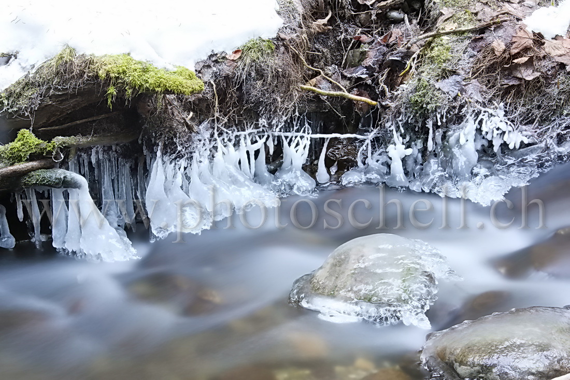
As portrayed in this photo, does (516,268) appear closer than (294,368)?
No

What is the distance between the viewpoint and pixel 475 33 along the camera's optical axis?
4.35 meters

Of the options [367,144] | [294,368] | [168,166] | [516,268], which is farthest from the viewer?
[367,144]

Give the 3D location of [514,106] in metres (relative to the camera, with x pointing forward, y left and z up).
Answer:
(4.10, -2.29, 0.83)

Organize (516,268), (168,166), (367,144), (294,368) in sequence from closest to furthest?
(294,368) → (516,268) → (168,166) → (367,144)

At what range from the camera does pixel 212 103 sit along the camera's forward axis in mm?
3832

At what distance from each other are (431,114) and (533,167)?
43.4 inches

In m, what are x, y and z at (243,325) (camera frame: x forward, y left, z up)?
(2.54, 0.26, -0.84)

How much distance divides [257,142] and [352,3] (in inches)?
90.5

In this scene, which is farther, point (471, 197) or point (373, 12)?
point (373, 12)

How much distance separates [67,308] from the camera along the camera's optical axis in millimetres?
2826

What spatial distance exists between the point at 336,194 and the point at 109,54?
2.42m

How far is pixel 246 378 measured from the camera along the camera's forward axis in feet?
6.77

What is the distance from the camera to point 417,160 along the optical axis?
4.25m

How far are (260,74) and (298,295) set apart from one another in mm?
2173

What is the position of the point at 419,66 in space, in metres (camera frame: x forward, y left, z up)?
(4.34, -1.43, 1.31)

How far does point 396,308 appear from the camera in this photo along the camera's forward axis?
7.94ft

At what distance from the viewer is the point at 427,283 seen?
2.55m

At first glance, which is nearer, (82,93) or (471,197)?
(82,93)

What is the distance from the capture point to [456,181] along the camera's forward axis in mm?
4012

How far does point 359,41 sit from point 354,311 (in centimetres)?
352

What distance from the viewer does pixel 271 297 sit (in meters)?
2.82

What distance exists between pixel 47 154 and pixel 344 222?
2519 millimetres
